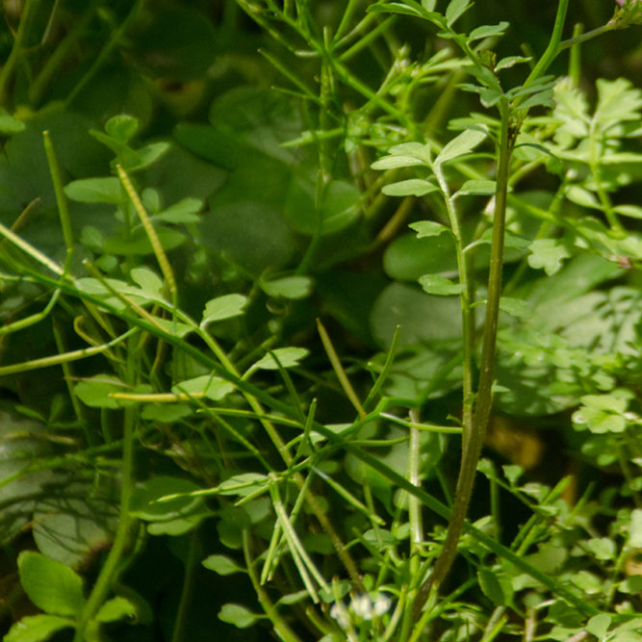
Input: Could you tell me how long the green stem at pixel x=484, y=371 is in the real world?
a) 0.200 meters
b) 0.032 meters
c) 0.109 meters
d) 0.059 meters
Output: d) 0.059 meters
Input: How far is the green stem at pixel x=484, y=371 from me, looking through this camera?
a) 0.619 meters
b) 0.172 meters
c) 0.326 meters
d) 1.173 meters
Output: b) 0.172 meters
